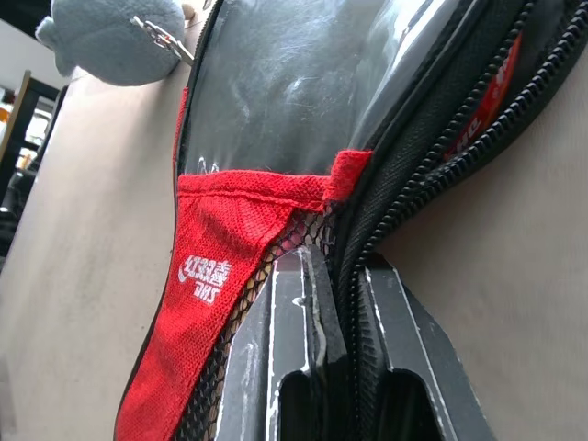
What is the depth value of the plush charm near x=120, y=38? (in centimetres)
24.0 cm

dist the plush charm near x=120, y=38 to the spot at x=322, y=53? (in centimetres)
18.9 cm

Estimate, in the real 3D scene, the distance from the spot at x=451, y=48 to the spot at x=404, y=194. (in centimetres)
3.3 cm

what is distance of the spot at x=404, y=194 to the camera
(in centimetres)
8.0 cm

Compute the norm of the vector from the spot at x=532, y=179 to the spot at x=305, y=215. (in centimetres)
5.3 cm

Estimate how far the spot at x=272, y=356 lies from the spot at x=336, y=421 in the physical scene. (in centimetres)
1.8 cm

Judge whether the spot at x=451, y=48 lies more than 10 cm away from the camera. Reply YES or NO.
NO

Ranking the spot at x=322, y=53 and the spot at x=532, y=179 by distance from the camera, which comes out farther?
the spot at x=322, y=53

